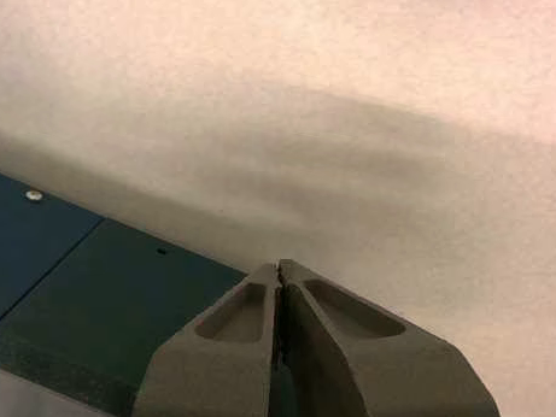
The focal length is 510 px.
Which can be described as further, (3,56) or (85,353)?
(3,56)

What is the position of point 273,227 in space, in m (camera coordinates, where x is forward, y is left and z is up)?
(0.195, 0.002, -0.007)

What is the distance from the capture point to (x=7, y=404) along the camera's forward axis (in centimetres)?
12.5

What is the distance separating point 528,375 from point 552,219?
0.066 metres

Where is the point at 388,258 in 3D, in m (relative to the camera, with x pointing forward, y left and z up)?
(0.197, -0.041, -0.019)

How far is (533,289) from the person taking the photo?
0.648ft

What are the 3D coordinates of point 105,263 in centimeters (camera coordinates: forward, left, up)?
(16.1, 5.5, -1.7)

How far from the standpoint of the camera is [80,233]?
170 mm

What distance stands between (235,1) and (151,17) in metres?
0.030

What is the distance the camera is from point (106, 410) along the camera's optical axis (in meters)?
0.123

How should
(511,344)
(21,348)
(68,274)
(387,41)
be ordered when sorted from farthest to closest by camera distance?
(511,344) → (387,41) → (68,274) → (21,348)

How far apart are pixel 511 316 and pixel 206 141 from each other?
5.25 inches

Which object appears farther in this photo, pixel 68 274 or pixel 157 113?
pixel 157 113

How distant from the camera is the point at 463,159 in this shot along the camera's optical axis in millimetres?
183

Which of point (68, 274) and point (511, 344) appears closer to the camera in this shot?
point (68, 274)

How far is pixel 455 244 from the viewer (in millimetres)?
193

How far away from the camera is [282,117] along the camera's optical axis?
0.596 feet

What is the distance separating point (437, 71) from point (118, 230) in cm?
12.3

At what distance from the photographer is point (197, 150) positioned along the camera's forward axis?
7.37 inches

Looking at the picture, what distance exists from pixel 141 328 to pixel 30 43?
11.3 centimetres

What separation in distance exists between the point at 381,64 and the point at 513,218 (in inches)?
2.90

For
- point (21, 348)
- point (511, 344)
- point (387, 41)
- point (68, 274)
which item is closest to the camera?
point (21, 348)

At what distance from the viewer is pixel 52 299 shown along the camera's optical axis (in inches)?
5.37
